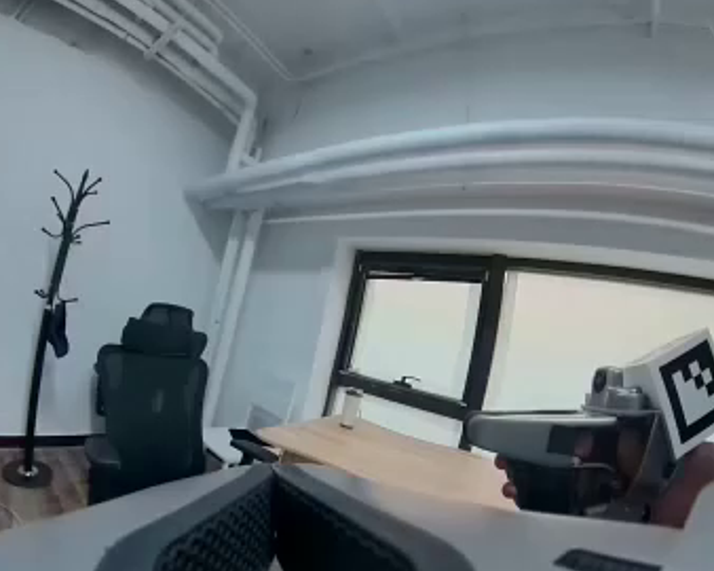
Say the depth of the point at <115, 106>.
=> 156.7 centimeters
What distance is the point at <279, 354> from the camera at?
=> 203.0 centimeters
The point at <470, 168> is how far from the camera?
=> 145.5 centimeters
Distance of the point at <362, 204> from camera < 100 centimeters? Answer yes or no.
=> no
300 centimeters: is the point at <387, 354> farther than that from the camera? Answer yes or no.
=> no
